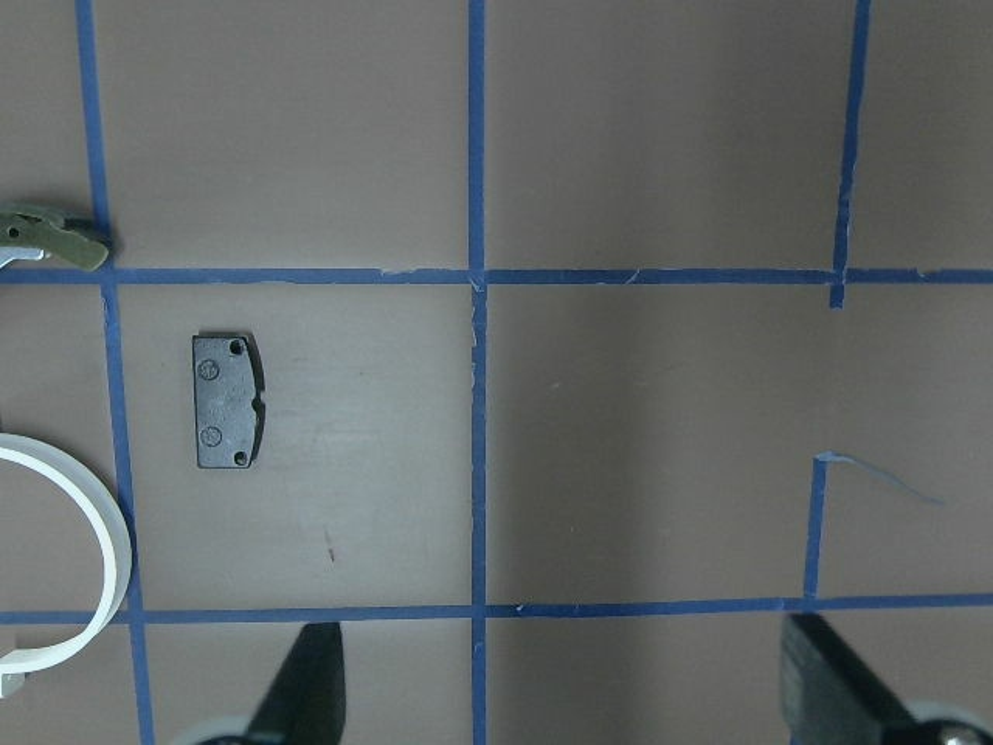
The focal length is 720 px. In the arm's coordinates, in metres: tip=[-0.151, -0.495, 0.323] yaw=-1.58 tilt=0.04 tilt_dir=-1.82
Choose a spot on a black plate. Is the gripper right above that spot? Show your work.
Black plate: pixel (228, 398)
Spot straight below the gripper: (502, 400)
Offset right in the picture ~ -0.180 m
Offset up in the picture ~ 0.007 m
Picture right, in the arm's axes = (cos(yaw), sin(yaw)) = (cos(-1.58), sin(-1.58)) = (-0.009, -1.000)
Picture up, in the arm's axes = (-sin(yaw), cos(yaw)) = (1.000, -0.009)
Move = offset right * picture right + offset up * picture up = -0.180 * (-0.009, -1.000) + 0.007 * (1.000, -0.009) = (0.009, 0.180) m
Target = tip + move = (-0.151, -0.495) + (0.009, 0.180) = (-0.142, -0.315) m
Length of the move = sqrt(0.009**2 + 0.180**2) = 0.180 m
Lined up (within 0.02 m)? 0.180 >= 0.02, so no
